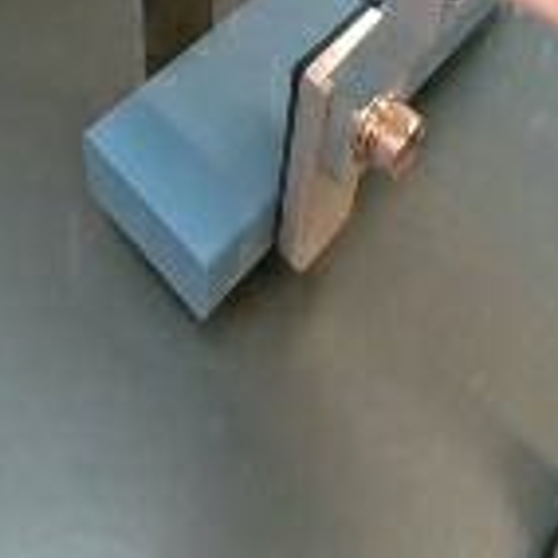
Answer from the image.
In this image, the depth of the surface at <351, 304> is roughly 152 mm.
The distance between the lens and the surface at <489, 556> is 129 mm.
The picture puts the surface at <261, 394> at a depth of 138 mm.
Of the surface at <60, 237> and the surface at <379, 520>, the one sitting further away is the surface at <60, 237>.
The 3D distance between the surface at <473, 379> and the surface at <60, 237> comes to 102 mm.
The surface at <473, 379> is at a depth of 148 mm.
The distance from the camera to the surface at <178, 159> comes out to 129 mm.
